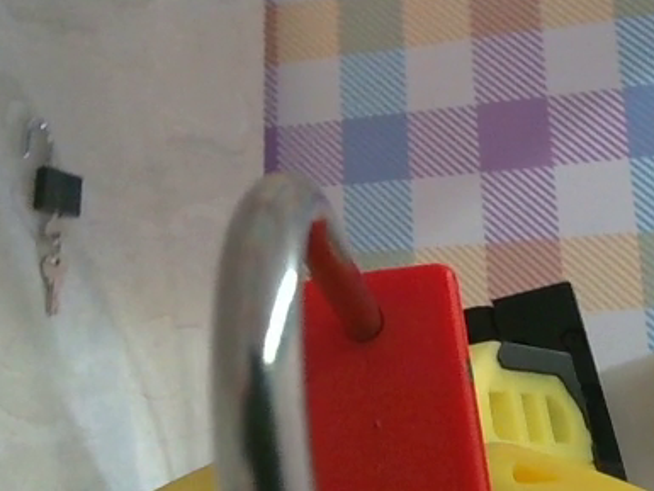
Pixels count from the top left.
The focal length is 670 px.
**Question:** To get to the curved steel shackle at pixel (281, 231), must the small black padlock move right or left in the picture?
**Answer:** Right

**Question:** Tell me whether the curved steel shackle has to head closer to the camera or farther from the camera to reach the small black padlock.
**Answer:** Farther

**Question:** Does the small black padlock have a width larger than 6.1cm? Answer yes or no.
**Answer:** No

